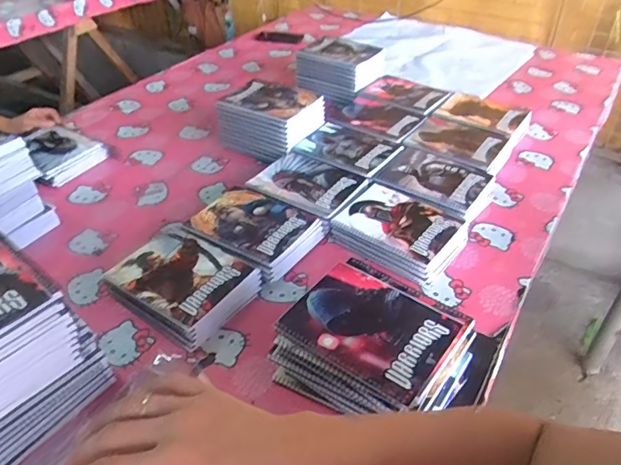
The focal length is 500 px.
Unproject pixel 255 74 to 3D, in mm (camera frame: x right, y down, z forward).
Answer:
(-177, -516, 1622)

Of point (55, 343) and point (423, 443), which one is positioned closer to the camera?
point (423, 443)

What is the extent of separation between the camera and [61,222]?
3.314 feet

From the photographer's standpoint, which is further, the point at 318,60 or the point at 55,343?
the point at 318,60

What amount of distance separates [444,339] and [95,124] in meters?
1.13

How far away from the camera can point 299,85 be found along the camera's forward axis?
4.707ft

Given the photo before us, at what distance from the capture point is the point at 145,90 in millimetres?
1503

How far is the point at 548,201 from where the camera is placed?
1.09 metres

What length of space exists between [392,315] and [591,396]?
1.52 m

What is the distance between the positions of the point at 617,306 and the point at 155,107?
1.71 metres

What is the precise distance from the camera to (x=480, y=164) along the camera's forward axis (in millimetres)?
1091

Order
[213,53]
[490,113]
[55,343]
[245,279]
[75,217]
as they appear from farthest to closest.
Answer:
[213,53], [490,113], [75,217], [245,279], [55,343]

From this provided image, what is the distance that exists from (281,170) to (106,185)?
0.40m

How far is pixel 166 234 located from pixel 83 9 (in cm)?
203.5

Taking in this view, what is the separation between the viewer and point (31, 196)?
0.94 metres

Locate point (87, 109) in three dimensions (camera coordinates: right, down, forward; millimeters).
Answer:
(-605, -336, 1370)

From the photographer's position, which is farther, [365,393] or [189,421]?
[365,393]

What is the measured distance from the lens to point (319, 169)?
3.466 ft

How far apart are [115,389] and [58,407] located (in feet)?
0.25

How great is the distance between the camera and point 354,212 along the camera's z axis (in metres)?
0.94

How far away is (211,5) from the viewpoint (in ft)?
7.88

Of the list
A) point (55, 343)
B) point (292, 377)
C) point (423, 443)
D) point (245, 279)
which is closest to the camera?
point (423, 443)

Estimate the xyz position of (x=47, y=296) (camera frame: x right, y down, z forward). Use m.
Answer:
(-0.279, 0.069, 0.537)
